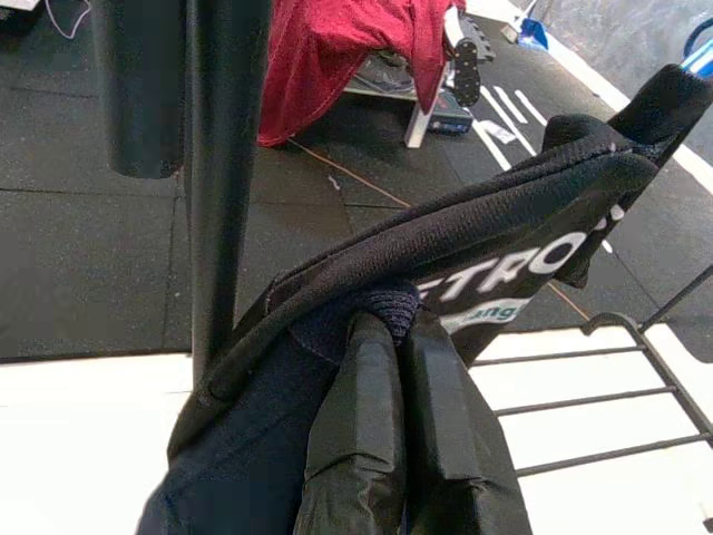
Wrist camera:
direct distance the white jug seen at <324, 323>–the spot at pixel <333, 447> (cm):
no white jug visible
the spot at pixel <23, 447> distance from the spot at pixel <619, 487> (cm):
110.0
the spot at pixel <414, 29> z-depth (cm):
117.1
